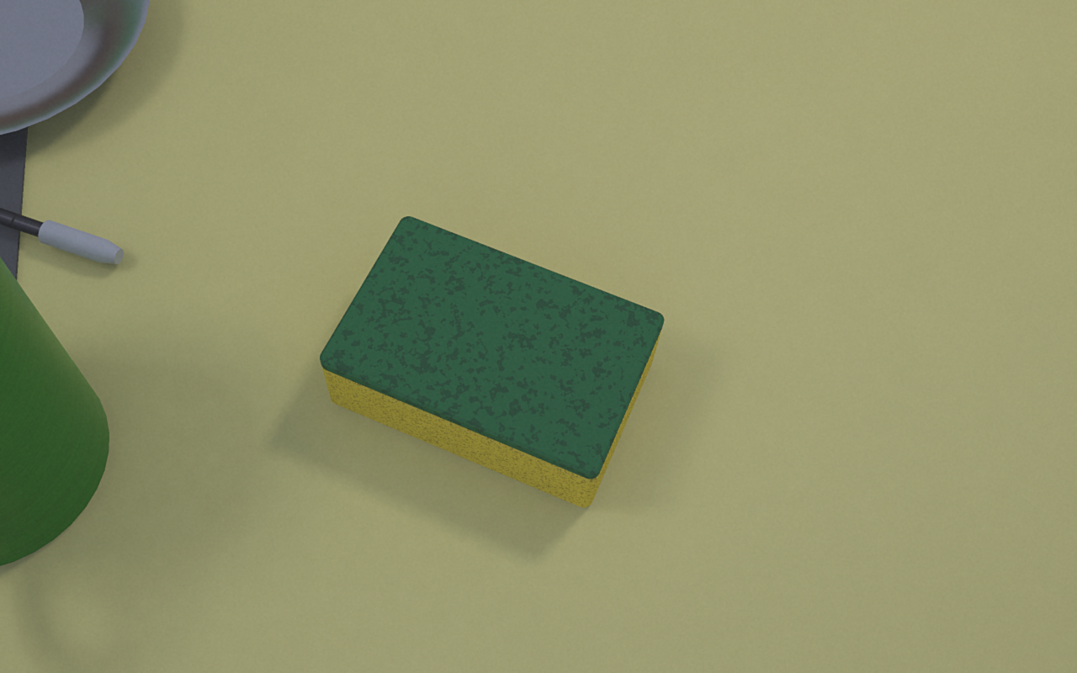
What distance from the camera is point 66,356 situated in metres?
0.381

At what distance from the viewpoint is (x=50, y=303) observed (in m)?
0.440

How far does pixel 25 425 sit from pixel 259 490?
0.292 ft

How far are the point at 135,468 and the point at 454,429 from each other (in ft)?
0.390

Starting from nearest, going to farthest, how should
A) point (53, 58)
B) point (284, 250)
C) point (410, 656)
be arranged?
point (410, 656), point (284, 250), point (53, 58)

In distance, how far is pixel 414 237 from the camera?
420 mm

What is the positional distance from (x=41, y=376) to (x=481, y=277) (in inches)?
5.97

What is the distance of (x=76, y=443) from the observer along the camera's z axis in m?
0.379

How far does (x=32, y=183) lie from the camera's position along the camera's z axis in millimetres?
466

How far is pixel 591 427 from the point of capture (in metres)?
0.386

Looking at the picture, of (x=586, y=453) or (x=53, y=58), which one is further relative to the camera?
(x=53, y=58)

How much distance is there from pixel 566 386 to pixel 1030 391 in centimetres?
18.8

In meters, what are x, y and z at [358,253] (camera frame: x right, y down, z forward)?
(-0.073, -0.034, 0.457)

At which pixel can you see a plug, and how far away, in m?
[65, 237], 0.441 m

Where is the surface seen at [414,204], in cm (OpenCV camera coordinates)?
(-5.2, -5.5, 46.9)

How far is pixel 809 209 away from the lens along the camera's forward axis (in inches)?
18.78

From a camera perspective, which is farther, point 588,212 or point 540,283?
point 588,212

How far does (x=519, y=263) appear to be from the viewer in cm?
41.6
